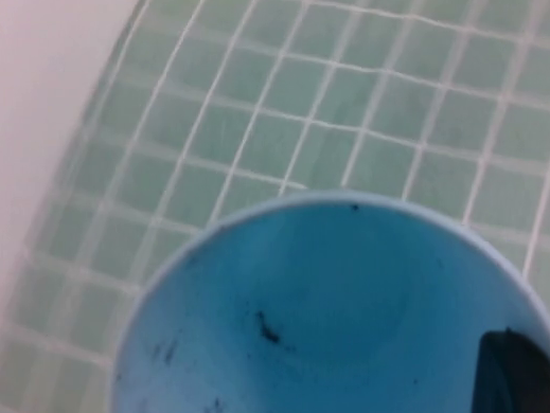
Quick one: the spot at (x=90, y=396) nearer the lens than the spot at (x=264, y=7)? Yes.
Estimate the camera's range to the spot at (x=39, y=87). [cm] 43.6 cm.
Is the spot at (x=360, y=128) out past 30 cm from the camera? Yes.
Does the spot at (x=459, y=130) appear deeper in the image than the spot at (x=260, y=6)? No.
